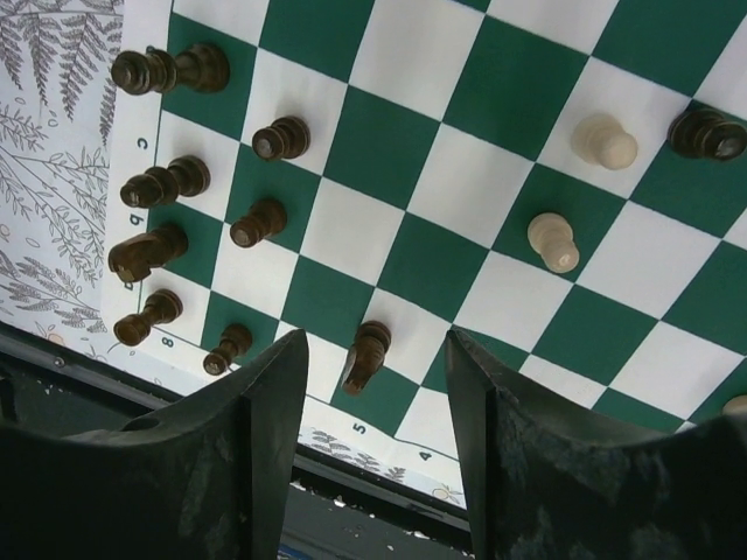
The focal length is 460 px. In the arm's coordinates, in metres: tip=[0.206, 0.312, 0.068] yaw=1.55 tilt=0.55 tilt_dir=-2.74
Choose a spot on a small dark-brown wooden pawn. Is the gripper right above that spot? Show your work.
Small dark-brown wooden pawn: pixel (265, 221)
Going straight down, the gripper lands at: (405, 284)
Gap right in the image ≈ -0.055 m
Gap up in the image ≈ 0.029 m
Image right, in the arm's axes = (cos(yaw), sin(yaw)) = (cos(1.55), sin(1.55)) = (0.021, 1.000)
Image up, in the arm's axes = (-sin(yaw), cos(yaw)) = (-1.000, 0.021)
Move = gap right × image right + gap up × image up = -0.055 × (0.021, 1.000) + 0.029 × (-1.000, 0.021) = (-0.030, -0.054) m
Goal = tip + move = (0.206, 0.312) + (-0.030, -0.054) = (0.176, 0.258) m
Length of the move = √((-0.030)² + (-0.054)²) = 0.062 m
Lined up (within 0.02 m)? 0.062 ≥ 0.02, so no
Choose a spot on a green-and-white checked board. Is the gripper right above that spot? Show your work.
Green-and-white checked board: pixel (441, 107)
Going straight down, the gripper lands at: (405, 284)
Gap right in the image ≈ 0.014 m
Gap up in the image ≈ 0.071 m
Image right, in the arm's axes = (cos(yaw), sin(yaw)) = (cos(1.55), sin(1.55)) = (0.021, 1.000)
Image up, in the arm's axes = (-sin(yaw), cos(yaw)) = (-1.000, 0.021)
Move = gap right × image right + gap up × image up = 0.014 × (0.021, 1.000) + 0.071 × (-1.000, 0.021) = (-0.071, 0.015) m
Goal = tip + move = (0.206, 0.312) + (-0.071, 0.015) = (0.135, 0.327) m
Length of the move = √((-0.071)² + 0.015²) = 0.073 m
Lined up (within 0.02 m)? 0.073 ≥ 0.02, so no
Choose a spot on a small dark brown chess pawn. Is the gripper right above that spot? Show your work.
Small dark brown chess pawn: pixel (161, 308)
Going straight down, the gripper lands at: (405, 284)
Gap right in the image ≈ -0.118 m
Gap up in the image ≈ -0.018 m
Image right, in the arm's axes = (cos(yaw), sin(yaw)) = (cos(1.55), sin(1.55)) = (0.021, 1.000)
Image up, in the arm's axes = (-sin(yaw), cos(yaw)) = (-1.000, 0.021)
Move = gap right × image right + gap up × image up = -0.118 × (0.021, 1.000) + (-0.018) × (-1.000, 0.021) = (0.016, -0.118) m
Goal = tip + move = (0.206, 0.312) + (0.016, -0.118) = (0.222, 0.194) m
Length of the move = √(0.016² + (-0.118)²) = 0.119 m
Lined up (within 0.02 m)? 0.119 ≥ 0.02, so no
